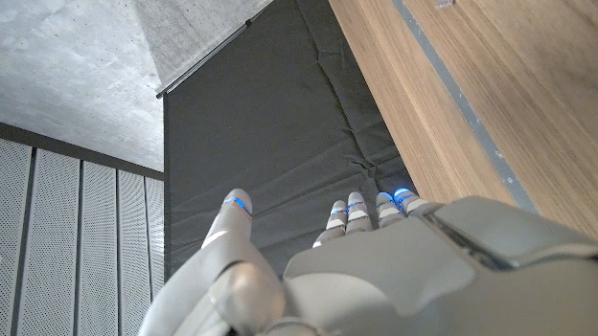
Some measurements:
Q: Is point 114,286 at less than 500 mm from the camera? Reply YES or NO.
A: NO
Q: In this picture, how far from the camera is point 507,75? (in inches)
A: ~6.3 in
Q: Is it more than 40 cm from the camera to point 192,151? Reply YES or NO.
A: YES
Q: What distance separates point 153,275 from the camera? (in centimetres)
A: ~143.4 cm
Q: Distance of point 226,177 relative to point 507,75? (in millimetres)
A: ~750 mm
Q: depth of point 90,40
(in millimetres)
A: ~885 mm
